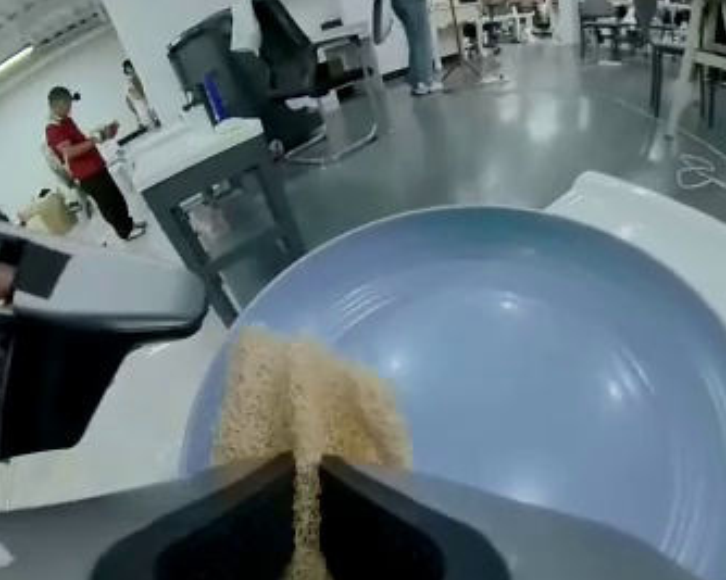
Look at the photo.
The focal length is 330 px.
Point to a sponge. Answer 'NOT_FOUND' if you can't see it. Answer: <298, 402>
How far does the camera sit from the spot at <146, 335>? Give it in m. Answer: 0.114 m.
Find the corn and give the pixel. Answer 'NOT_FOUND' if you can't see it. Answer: NOT_FOUND
